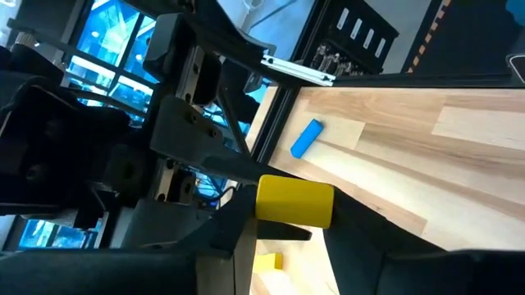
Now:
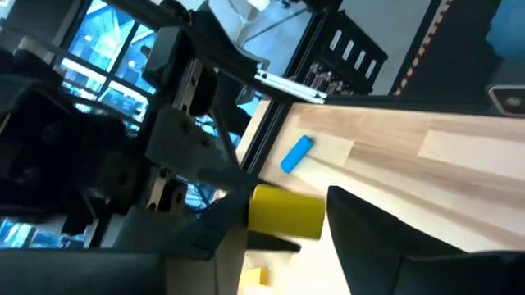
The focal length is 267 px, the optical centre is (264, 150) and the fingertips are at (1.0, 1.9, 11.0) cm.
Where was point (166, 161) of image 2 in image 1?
[172, 152]
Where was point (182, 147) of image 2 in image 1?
[187, 137]
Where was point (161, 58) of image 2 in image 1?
[160, 47]
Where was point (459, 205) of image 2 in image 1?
[476, 183]
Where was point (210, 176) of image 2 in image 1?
[217, 166]
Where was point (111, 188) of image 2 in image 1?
[119, 181]
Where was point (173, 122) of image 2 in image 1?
[177, 112]
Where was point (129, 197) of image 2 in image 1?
[137, 189]
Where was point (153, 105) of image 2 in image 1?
[156, 95]
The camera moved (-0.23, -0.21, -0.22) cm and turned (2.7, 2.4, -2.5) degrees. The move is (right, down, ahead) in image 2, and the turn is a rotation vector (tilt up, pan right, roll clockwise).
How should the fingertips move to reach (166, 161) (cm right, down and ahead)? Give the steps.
Match in image 1: (172, 152)
Lens distortion: small
Corrected for the turn = (172, 152) rotated by (-2.7, -2.4, 2.5) degrees = (159, 160)
Shift in x = 159 - 166 = -7 px, too small to triangulate
Estimated depth ≈ 13.6 cm
Right of the camera = (x - centre x) * depth / focal length = (166 - 264) * 13.6 / 267 = -5.0 cm
Down from the camera = (y - centre y) * depth / focal length = (161 - 150) * 13.6 / 267 = 0.6 cm
From the fingertips = (right, down, depth) - fingertips = (-5.0, 0.6, 13.6) - (1.0, 1.9, 11.0) = (-6.0, -1.3, 2.6) cm
Would closing now pinch that exact spot? no
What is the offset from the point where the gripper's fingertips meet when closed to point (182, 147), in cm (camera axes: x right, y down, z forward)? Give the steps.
Match in image 1: (187, 137)
Lens distortion: small
Corrected for the turn = (187, 137) rotated by (-2.7, -2.4, 2.5) degrees = (175, 146)
Shift in x = 175 - 182 = -7 px, too small to triangulate
Estimated depth ≈ 13.9 cm
Right of the camera = (x - centre x) * depth / focal length = (182 - 264) * 13.9 / 267 = -4.3 cm
Down from the camera = (y - centre y) * depth / focal length = (147 - 150) * 13.9 / 267 = -0.2 cm
From the fingertips = (right, down, depth) - fingertips = (-4.3, -0.2, 13.9) - (1.0, 1.9, 11.0) = (-5.3, -2.1, 2.9) cm
Would closing now pinch that exact spot? no
